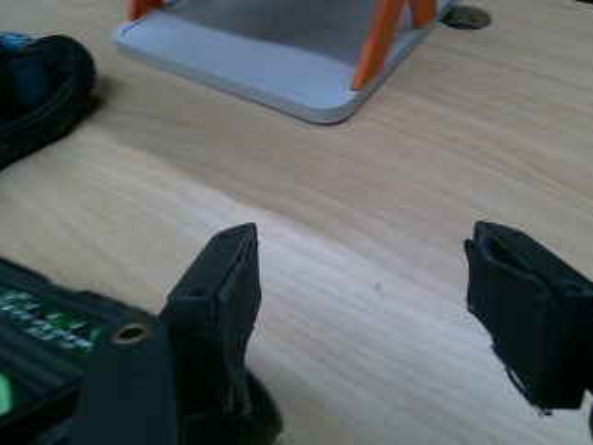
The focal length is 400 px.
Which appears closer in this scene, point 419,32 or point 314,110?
point 314,110

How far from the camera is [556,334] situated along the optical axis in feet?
0.217

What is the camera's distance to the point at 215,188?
0.254 meters

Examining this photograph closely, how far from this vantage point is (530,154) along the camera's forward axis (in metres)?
0.250

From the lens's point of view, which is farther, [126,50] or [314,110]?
[126,50]

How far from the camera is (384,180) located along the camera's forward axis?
0.246 meters

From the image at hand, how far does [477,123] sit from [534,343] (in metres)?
0.237

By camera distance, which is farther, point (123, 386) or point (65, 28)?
point (65, 28)

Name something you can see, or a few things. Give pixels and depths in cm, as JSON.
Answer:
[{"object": "tipped sandal", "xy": [15, 121], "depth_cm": 27.7}]

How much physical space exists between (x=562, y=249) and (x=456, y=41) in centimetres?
22.0

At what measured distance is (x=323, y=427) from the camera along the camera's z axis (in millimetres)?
165

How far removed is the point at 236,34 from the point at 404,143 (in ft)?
0.614

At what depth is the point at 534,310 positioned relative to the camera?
0.231 ft

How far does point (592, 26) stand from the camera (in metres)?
0.341

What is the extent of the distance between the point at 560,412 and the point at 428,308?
0.068m

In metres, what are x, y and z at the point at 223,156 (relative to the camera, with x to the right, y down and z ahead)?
(-0.048, -0.044, 0.271)

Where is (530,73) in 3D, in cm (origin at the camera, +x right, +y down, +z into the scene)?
(18.7, -11.9, 30.5)

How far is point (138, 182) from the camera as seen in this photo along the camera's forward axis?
263 mm
